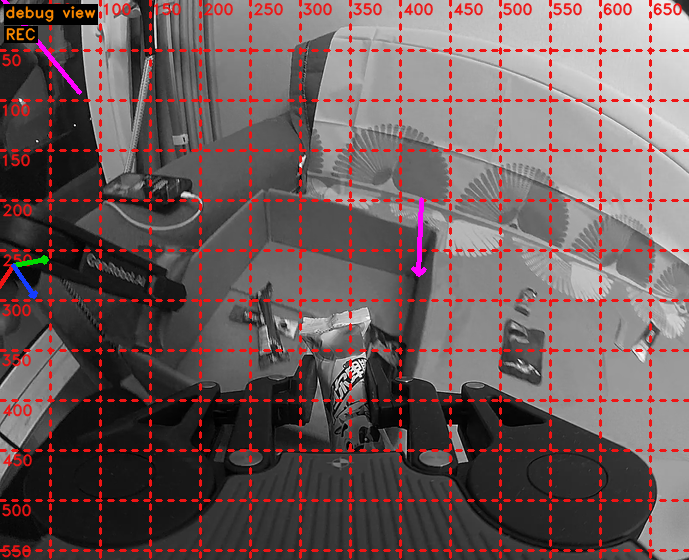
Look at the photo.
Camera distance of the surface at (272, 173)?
0.61 metres
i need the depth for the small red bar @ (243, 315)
0.43 metres
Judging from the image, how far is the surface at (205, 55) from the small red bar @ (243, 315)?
0.94 metres
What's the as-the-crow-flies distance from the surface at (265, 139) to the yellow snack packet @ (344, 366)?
0.63 metres
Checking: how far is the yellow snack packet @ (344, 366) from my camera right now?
0.13 metres
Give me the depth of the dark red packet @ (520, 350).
0.44 metres
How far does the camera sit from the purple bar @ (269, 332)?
0.39 metres
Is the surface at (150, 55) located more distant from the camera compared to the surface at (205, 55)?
no
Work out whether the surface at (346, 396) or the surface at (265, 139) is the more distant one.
the surface at (265, 139)
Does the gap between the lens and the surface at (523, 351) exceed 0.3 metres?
yes
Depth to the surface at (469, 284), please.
0.55 metres
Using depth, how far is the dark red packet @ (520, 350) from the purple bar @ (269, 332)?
0.37 metres
